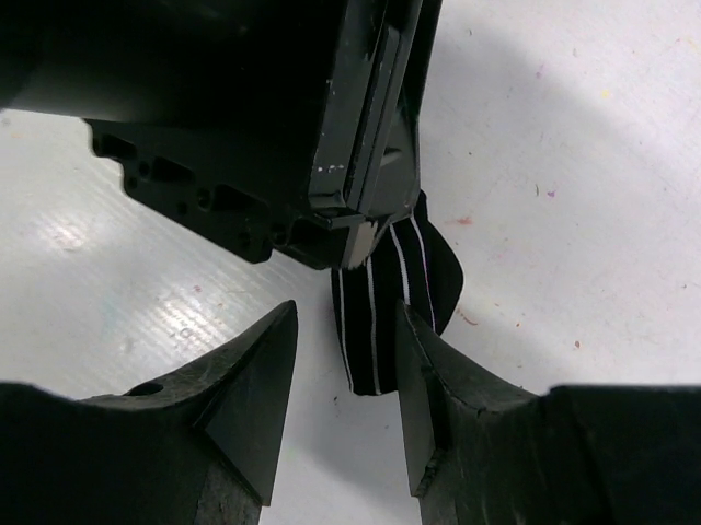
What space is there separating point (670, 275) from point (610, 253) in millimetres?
30

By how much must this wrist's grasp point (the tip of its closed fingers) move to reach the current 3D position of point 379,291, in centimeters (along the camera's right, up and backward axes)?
(1.3, 0.6, -1.6)

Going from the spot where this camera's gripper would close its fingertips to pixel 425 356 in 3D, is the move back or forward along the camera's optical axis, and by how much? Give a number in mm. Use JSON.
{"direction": "back", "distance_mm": 53}

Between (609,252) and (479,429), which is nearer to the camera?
(479,429)

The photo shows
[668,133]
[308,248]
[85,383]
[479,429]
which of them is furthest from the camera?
[668,133]

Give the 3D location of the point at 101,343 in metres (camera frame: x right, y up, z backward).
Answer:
(-0.108, -0.035, -0.178)

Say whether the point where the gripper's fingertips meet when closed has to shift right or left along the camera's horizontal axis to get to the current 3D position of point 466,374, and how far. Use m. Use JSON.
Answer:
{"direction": "right", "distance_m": 0.026}

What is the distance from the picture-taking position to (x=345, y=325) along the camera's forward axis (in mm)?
171

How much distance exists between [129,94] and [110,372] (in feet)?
0.502

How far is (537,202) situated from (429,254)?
56 millimetres

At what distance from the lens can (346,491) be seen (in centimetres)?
17.9

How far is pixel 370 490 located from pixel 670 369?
14.2cm

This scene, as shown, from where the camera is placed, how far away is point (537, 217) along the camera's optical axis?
0.191m

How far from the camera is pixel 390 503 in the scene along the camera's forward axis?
7.05 inches

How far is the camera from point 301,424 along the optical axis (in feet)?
0.589

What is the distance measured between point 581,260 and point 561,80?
83 millimetres

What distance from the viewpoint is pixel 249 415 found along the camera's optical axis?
8.8 centimetres

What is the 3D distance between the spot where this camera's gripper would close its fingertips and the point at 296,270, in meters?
0.043

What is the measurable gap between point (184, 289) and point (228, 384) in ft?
0.374

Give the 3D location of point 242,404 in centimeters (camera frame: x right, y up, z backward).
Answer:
(-2.3, -2.8, -8.3)

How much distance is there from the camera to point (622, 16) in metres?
0.199

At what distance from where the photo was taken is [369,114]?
78 millimetres

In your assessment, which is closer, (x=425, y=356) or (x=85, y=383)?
(x=425, y=356)

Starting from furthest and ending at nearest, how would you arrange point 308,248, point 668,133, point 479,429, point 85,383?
1. point 668,133
2. point 85,383
3. point 308,248
4. point 479,429

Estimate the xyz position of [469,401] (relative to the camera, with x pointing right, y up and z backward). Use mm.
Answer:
(18, -23, -69)

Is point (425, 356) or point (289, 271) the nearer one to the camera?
point (425, 356)

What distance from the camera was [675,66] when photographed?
19.9 cm
